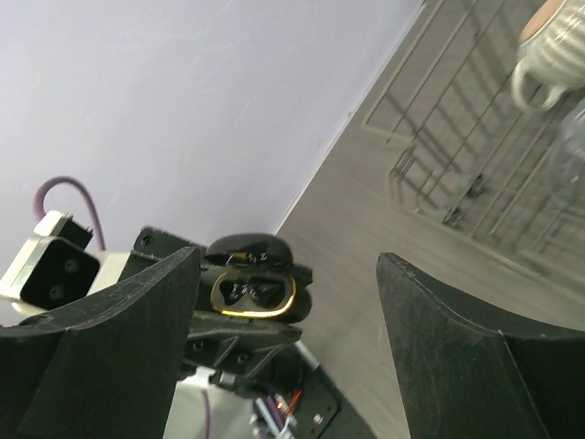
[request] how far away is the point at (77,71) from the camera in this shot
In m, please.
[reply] Depth: 0.52 m.
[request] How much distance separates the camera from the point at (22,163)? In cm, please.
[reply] About 54 cm from the camera.
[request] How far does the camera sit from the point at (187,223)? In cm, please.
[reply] Its depth is about 71 cm.
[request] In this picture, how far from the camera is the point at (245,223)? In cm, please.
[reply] About 78 cm from the camera.
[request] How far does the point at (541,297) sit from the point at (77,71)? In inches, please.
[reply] Best guess: 27 in.
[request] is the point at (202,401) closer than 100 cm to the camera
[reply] Yes
